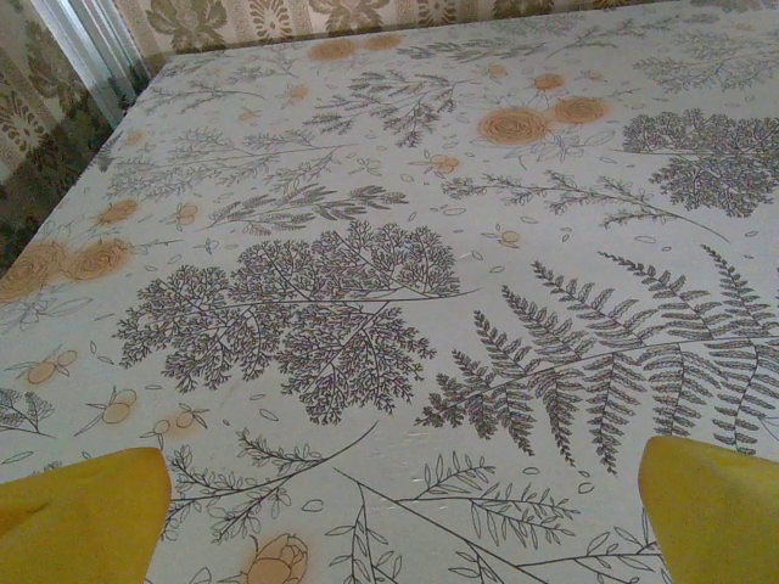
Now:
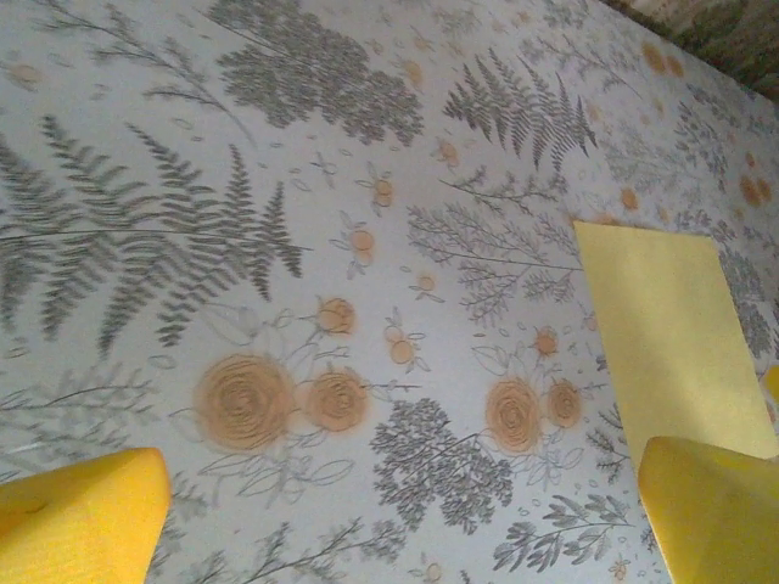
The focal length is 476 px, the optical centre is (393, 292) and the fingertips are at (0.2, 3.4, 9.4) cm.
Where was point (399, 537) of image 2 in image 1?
out of view
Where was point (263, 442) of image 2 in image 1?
out of view
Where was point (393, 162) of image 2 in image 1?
out of view
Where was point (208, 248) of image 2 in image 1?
[734, 353]
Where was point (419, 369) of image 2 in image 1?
out of view
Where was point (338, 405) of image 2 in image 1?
out of view
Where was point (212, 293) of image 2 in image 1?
[766, 405]
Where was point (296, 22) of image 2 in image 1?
[706, 126]
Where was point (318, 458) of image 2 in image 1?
out of view
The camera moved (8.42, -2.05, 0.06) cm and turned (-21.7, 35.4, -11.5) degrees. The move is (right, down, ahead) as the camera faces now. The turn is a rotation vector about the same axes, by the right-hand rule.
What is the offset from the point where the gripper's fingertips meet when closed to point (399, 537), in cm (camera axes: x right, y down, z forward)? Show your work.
In image 1: out of view, so can't triangulate
Depth ≈ 21.3 cm
Right of the camera = (x - centre x) · depth / focal length = (399 - 393) · 21.3 / 476 = 0.3 cm
Down from the camera = (y - centre y) · depth / focal length = (537 - 292) · 21.3 / 476 = 11.0 cm
From the fingertips = (right, down, depth) - fingertips = (0.3, 11.0, 21.3) - (0.2, 3.4, 9.4) = (0.1, 7.6, 11.9) cm
Would closing now pinch that exact spot? no
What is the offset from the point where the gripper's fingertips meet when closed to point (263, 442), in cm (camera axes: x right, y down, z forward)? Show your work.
In image 1: out of view, so can't triangulate
Depth ≈ 19.6 cm
Right of the camera = (x - centre x) · depth / focal length = (263 - 393) · 19.6 / 476 = -5.4 cm
Down from the camera = (y - centre y) · depth / focal length = (442 - 292) · 19.6 / 476 = 6.2 cm
From the fingertips = (right, down, depth) - fingertips = (-5.4, 6.2, 19.6) - (0.2, 3.4, 9.4) = (-5.6, 2.8, 10.2) cm
Would closing now pinch that exact spot? no
